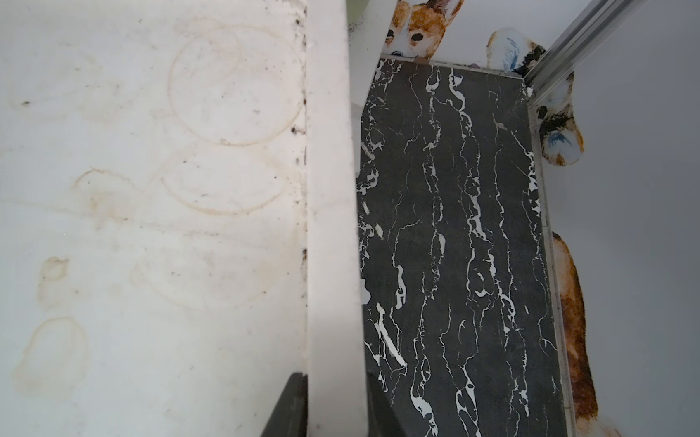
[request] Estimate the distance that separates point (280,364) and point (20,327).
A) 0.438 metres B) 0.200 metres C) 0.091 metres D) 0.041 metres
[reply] C) 0.091 metres
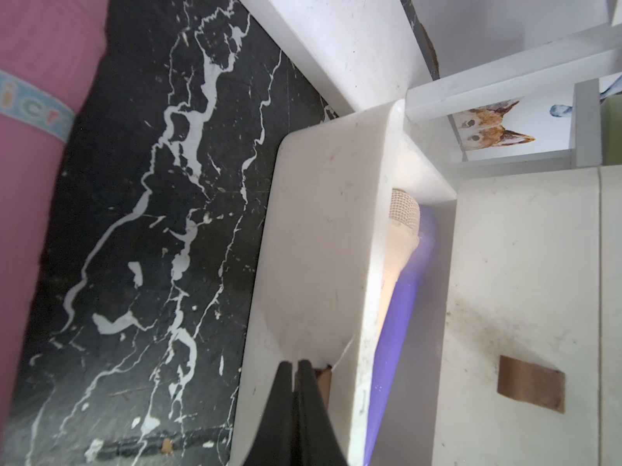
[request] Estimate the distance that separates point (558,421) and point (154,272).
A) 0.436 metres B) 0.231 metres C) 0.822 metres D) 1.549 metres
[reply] B) 0.231 metres
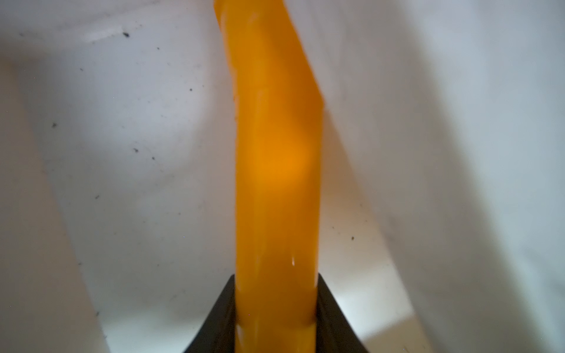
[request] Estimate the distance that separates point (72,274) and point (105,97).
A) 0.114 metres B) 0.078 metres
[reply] B) 0.078 metres
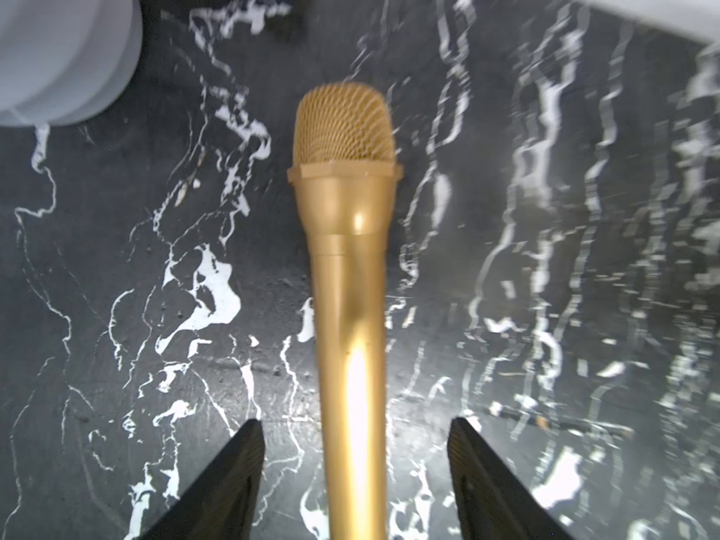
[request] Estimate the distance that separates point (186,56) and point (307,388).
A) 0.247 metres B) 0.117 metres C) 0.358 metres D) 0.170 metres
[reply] D) 0.170 metres
